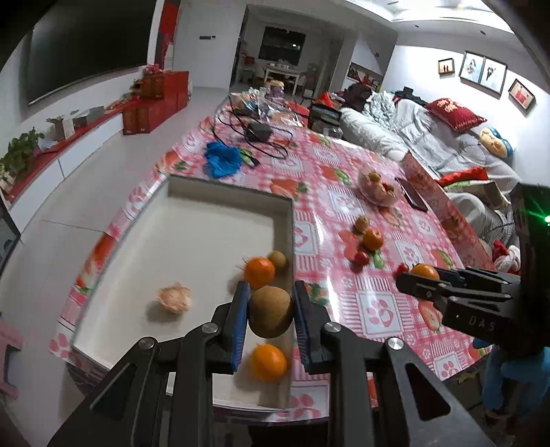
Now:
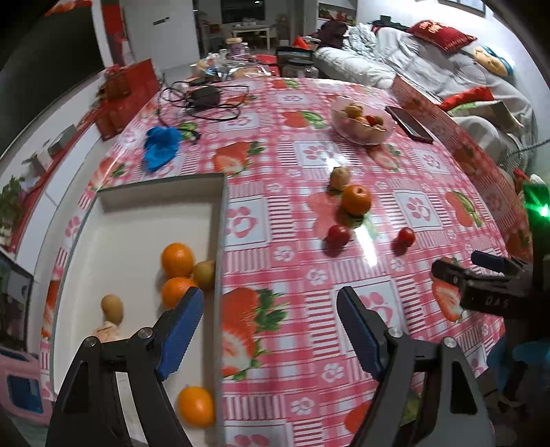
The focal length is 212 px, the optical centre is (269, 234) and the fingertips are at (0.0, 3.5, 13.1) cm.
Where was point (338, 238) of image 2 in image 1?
[362, 260]
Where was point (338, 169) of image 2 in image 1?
[363, 217]
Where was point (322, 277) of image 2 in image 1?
[350, 284]
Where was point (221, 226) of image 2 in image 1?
[289, 236]
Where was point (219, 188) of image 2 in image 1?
[283, 209]
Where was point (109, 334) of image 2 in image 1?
[183, 295]
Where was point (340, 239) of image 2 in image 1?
[362, 261]
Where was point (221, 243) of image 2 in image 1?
[291, 248]
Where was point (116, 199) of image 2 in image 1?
[183, 188]
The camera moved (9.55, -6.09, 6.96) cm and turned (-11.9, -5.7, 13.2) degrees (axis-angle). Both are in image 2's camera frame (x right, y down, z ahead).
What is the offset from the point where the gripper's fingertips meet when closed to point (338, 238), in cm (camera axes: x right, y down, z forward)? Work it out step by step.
In image 1: (362, 260)
Lens distortion: too large to triangulate
Depth ≈ 20.7 cm
Right of the camera ≈ 7.0 cm
Down from the camera ≈ 0.4 cm
Offset = (right, down, depth) − fingertips = (7.0, 0.4, 20.7) − (0.0, 3.5, 13.1) = (7.0, -3.1, 7.6) cm
Between the fingers? no
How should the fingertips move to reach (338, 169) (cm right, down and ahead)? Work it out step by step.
In image 1: (363, 217)
Lens distortion: too large to triangulate
Depth ≈ 25.0 cm
Right of the camera ≈ 8.8 cm
Down from the camera ≈ -8.3 cm
Offset = (right, down, depth) − fingertips = (8.8, -8.3, 25.0) − (0.0, 3.5, 13.1) = (8.8, -11.8, 11.9) cm
Between the fingers? no
